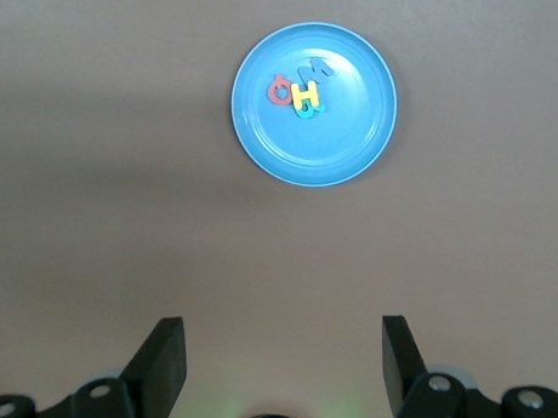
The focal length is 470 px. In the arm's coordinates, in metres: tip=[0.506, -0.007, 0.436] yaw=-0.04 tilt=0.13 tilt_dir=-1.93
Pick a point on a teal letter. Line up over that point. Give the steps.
Teal letter: pixel (309, 112)
Spot straight below the gripper: (315, 128)
Error right in the image ~ -0.007 m
Error up in the image ~ 0.022 m
Image right, in the arm's axes = (cos(yaw), sin(yaw)) = (cos(-0.04), sin(-0.04)) = (0.999, -0.040)
Image up, in the arm's axes = (-sin(yaw), cos(yaw)) = (0.040, 0.999)
Move = error right * image right + error up * image up = -0.007 * (0.999, -0.040) + 0.022 * (0.040, 0.999) = (-0.006, 0.022) m
Goal = tip + move = (0.506, -0.007) + (-0.006, 0.022) = (0.500, 0.015) m
Length of the move = sqrt((-0.006)**2 + 0.022**2) = 0.023 m
Already lined up (within 0.02 m)? 0.023 >= 0.02, so no
